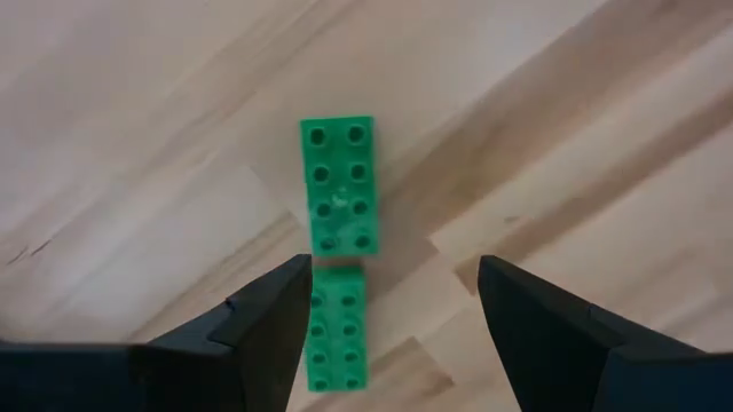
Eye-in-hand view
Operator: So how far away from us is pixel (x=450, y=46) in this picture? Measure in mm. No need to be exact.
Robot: 167
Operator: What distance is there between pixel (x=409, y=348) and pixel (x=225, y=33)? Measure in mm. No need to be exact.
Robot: 186
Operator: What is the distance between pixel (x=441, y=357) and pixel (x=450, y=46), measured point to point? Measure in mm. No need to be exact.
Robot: 167
